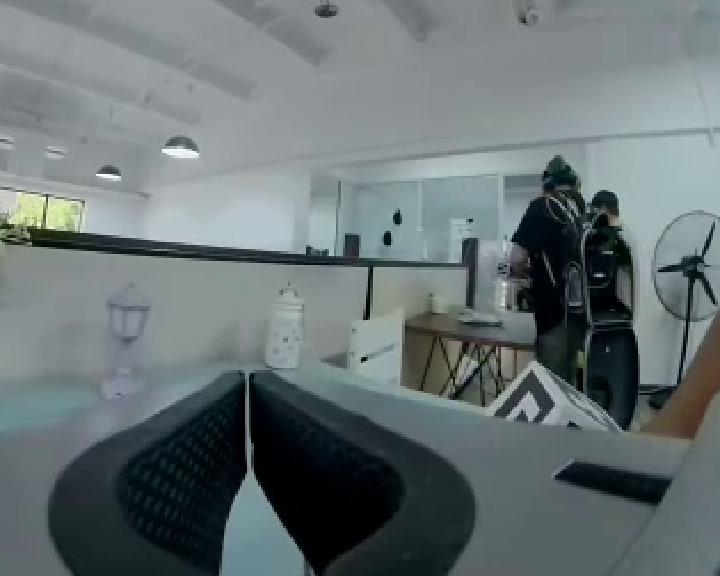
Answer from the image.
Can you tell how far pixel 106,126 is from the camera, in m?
4.140
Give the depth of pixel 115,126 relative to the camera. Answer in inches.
166.7
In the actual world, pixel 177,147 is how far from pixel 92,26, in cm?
192.3
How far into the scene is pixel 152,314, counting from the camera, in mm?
610
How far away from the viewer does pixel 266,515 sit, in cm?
33.0
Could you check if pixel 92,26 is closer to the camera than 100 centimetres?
no
